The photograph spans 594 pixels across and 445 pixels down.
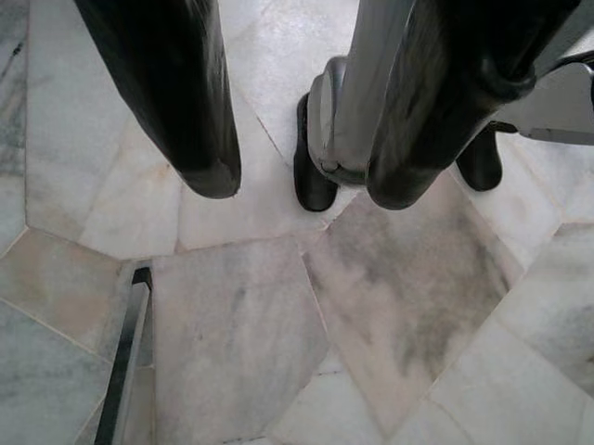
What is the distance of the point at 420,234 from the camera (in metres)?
0.602

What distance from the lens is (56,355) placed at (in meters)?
0.542

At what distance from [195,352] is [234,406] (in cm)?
10.2

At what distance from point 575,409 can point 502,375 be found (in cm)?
14.1

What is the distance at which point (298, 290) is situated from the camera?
22.86 inches

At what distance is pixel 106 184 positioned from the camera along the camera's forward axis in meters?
0.564

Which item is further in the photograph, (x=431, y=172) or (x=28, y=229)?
(x=28, y=229)

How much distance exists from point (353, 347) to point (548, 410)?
34.8 centimetres

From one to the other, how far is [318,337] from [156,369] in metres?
0.251

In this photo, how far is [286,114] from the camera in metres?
0.591

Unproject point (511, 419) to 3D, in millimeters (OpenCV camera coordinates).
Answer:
(355, 314, 601)

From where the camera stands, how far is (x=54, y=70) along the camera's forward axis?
1.842ft

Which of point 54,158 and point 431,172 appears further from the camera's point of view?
point 54,158

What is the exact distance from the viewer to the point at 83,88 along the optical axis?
0.566m

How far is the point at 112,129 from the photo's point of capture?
569 millimetres

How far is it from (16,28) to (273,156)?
43.0 cm

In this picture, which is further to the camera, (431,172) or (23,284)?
(23,284)

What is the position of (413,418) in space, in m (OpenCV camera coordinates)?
(0.188, 0.304, 0.587)

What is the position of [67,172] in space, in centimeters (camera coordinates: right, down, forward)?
(-34.9, -8.5, 56.0)

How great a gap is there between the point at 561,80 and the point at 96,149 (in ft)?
1.952

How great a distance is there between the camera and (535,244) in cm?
61.8
